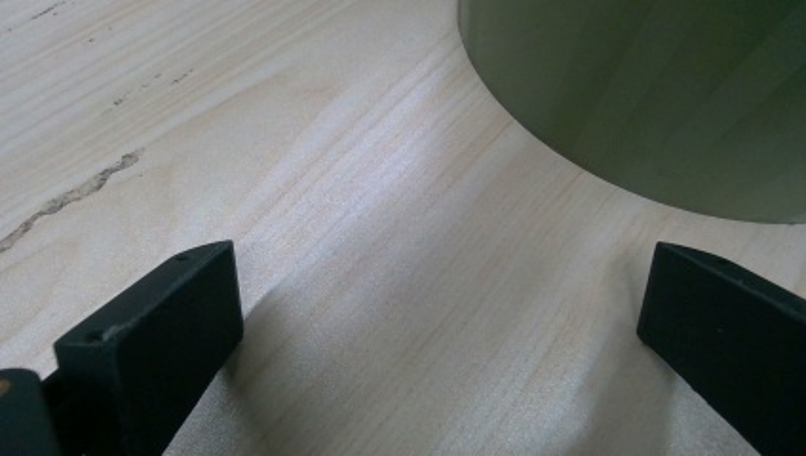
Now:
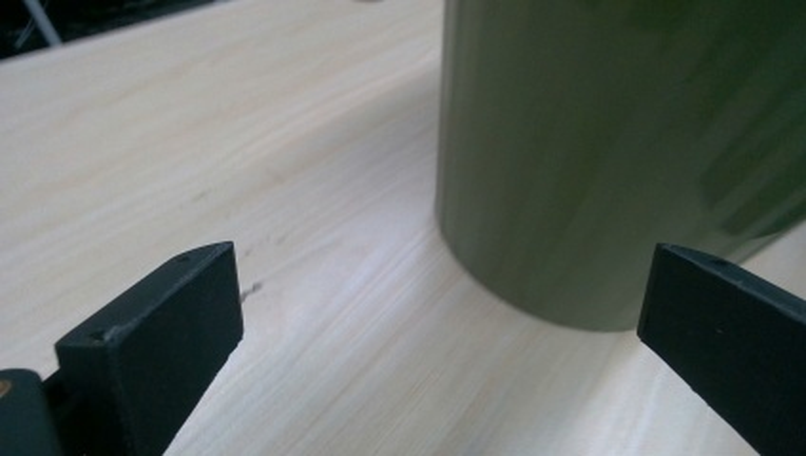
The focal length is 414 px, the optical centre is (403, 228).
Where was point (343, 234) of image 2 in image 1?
[291, 63]
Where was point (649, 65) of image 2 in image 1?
out of view
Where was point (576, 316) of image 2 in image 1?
[758, 189]
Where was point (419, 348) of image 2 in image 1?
[430, 262]
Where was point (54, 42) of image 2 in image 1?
out of view
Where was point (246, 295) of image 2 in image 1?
[108, 174]
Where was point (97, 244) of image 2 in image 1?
out of view
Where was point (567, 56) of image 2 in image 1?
out of view
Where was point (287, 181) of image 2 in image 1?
out of view
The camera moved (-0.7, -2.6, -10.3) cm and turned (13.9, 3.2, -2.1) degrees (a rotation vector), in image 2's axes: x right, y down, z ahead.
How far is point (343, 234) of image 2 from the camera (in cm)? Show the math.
In image 1: (291, 63)
Lens distortion: small
With the camera's turn undone = (291, 63) rotated by (-13.9, -3.2, 2.1) degrees = (278, 165)
Parallax in y = 165 − 234 = -69 px
Pixels from centre = 165 − 228 = -63 px
Depth = (focal length × move down − pixels from centre × move ahead) ÷ parallax = (414 × (-2.6) − (-63) × (-10.3)) ÷ (-69) = (-1076.4 − 648.9) ÷ (-69) = -1725.3 ÷ (-69) = 25.0 cm
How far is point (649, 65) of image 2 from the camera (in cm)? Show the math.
In image 1: out of view, so can't triangulate
Depth by eye ≈ 11.2 cm
